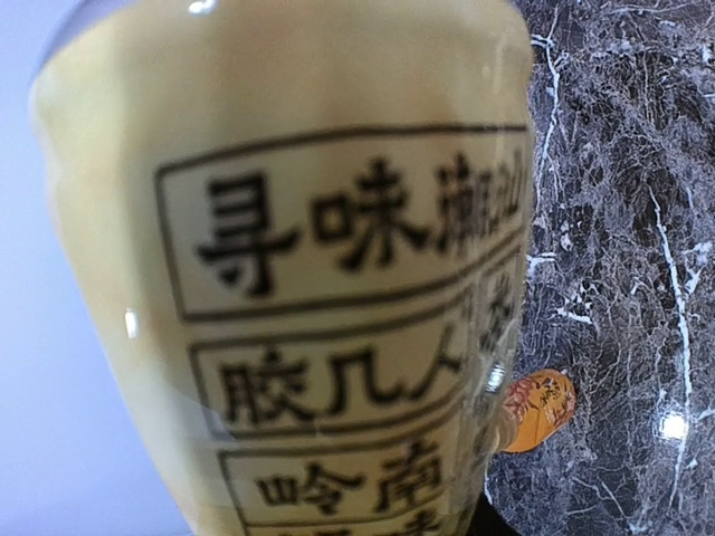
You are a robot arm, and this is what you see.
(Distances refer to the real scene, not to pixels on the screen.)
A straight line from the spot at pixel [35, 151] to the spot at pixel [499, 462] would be 73.5 cm long.
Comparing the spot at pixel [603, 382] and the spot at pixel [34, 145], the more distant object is the spot at pixel [34, 145].
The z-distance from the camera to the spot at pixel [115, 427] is 47.5 cm.
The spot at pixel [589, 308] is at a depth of 30.3 cm.
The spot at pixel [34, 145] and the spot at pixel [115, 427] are 43.4 cm apart.
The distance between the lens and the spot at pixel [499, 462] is 38.0 cm.
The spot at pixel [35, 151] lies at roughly 40.2 cm from the camera.
